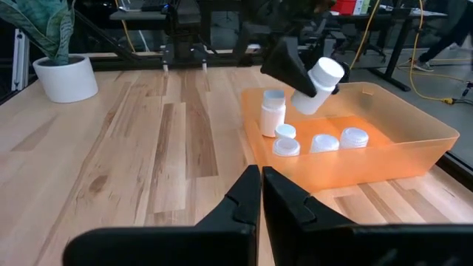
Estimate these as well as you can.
Query: Which is farther away in this picture, the cap @ (286, 146) or the white pot @ (68, 80)?
Result: The white pot is the more distant one.
Query: How wide is the cap @ (286, 146), so I know how far to open the claw? Give it in cm. No need to be exact.
Result: Looks like 3 centimeters.
Query: the depth at the translucent orange rectangular plastic bin @ (315, 171)? Give it in cm. No need to be exact.
Result: Its depth is about 28 centimeters.
